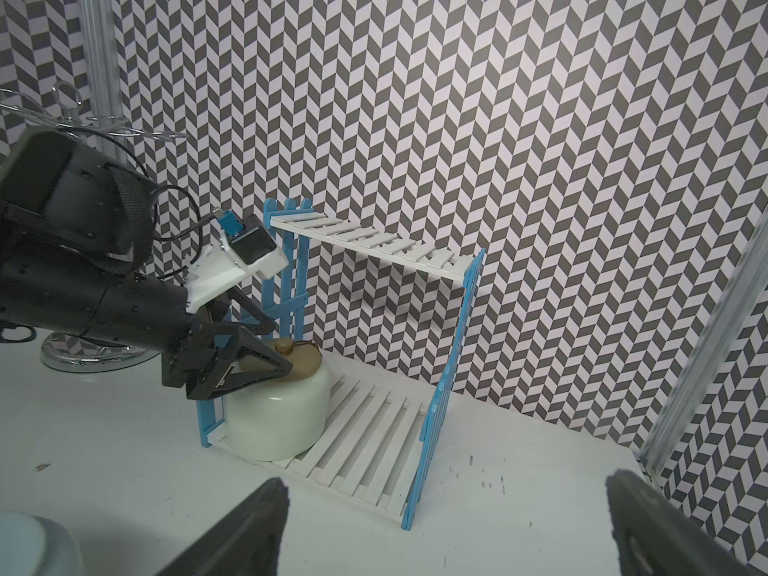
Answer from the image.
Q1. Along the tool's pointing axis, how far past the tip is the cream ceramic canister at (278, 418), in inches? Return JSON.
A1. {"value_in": 8.8}

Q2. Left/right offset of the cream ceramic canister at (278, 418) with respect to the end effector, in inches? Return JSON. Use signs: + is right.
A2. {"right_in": -7.3}

